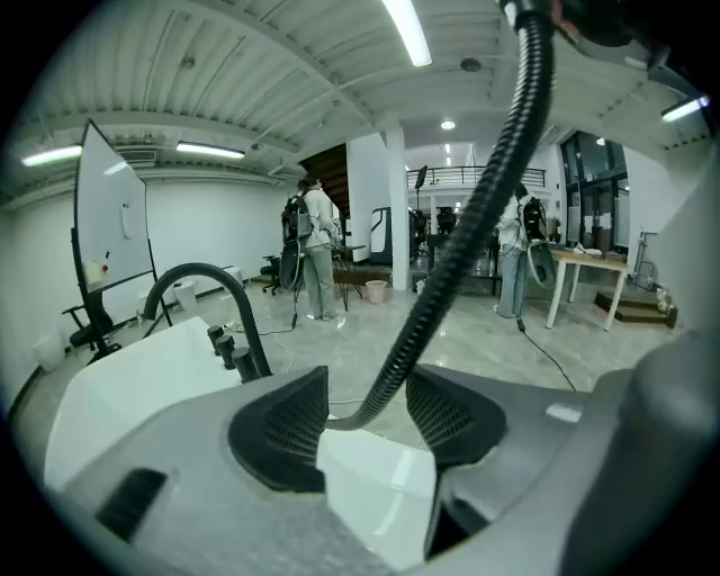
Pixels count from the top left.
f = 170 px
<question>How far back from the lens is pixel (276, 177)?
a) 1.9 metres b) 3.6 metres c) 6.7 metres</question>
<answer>b) 3.6 metres</answer>
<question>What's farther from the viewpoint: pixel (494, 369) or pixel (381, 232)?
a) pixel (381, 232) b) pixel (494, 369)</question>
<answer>a) pixel (381, 232)</answer>
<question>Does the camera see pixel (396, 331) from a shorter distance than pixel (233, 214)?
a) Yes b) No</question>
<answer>a) Yes</answer>
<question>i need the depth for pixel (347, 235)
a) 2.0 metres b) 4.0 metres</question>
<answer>b) 4.0 metres</answer>
